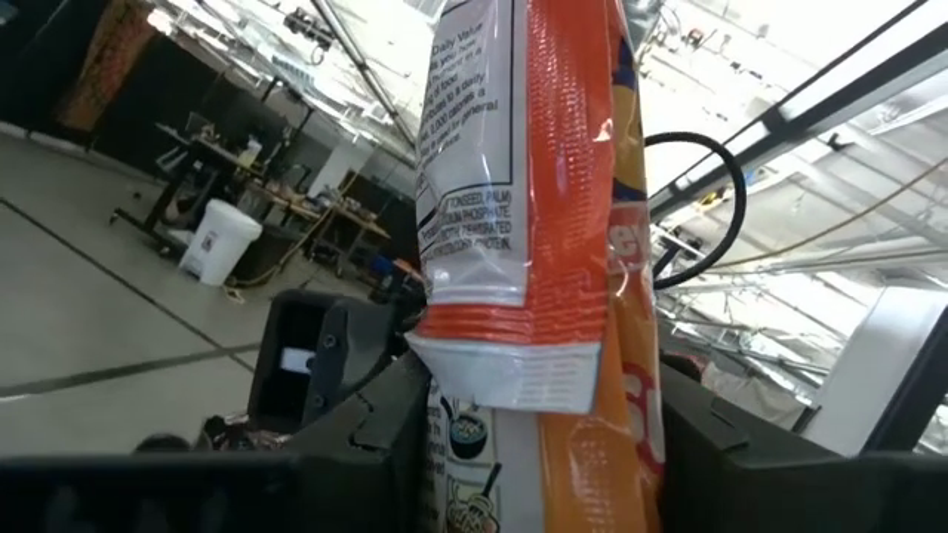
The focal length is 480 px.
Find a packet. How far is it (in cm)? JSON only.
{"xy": [535, 338], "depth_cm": 7.0}
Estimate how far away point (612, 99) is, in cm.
7.6
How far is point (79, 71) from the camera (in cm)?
406.7
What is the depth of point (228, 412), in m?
2.362
